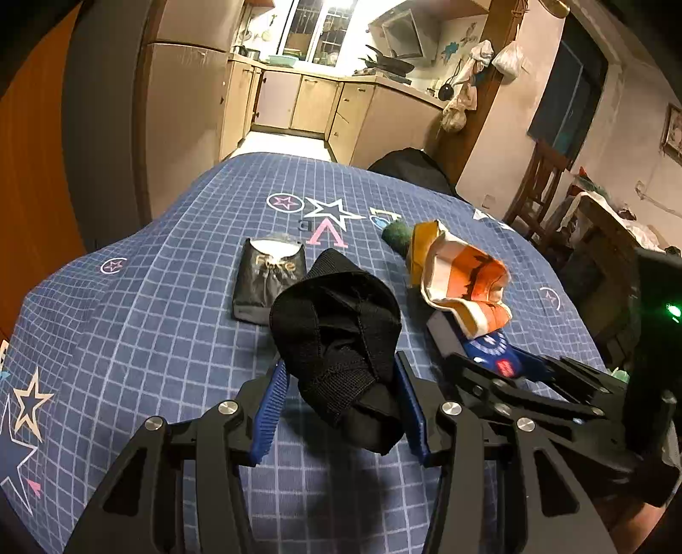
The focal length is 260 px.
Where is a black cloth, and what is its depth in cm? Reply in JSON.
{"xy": [335, 324], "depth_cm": 10.5}
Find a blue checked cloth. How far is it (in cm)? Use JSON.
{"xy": [131, 339], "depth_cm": 12.9}
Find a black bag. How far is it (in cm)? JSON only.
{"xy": [266, 272], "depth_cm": 17.1}
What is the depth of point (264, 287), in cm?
16.5
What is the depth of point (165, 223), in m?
0.217
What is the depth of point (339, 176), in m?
0.385
